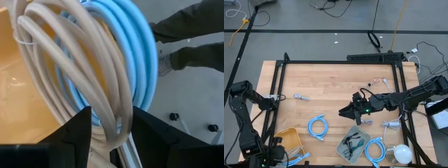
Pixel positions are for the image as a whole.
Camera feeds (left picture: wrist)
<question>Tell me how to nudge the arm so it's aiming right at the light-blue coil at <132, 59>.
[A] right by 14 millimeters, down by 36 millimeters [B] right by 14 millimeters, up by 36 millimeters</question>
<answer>B</answer>
